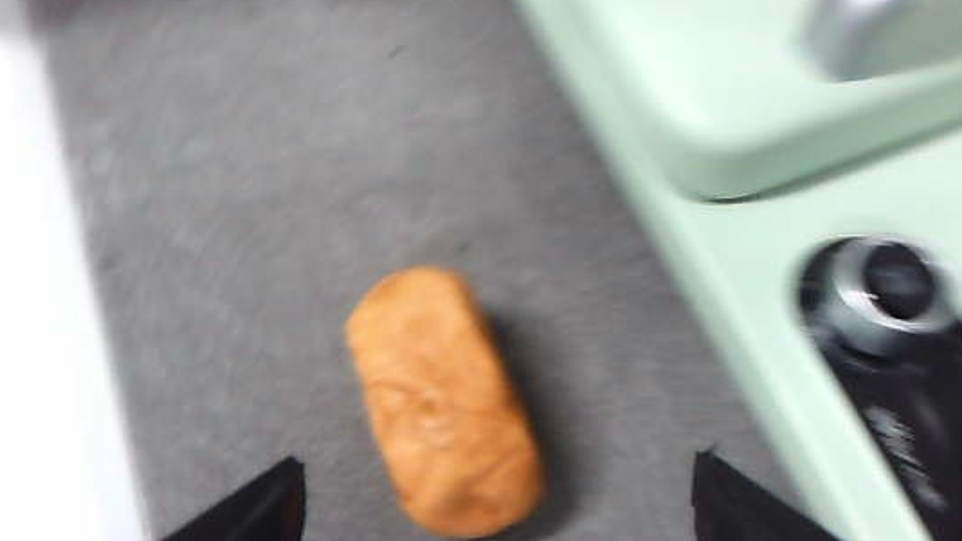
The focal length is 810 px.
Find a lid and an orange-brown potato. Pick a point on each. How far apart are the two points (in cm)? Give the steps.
Lid: pixel (800, 15), depth ≈ 26.8 cm
Orange-brown potato: pixel (449, 421), depth ≈ 25.3 cm
Difference in the image plane ≈ 17.4 cm
Depth difference = 26.8 − 25.3 = 1.5 cm
Total distance = √(difference in the image plane² + depth difference²) = √(17.4² + 1.5²) = 17.5 cm
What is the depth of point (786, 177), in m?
0.27
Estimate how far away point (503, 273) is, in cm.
32.9
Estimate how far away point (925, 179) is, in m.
0.28
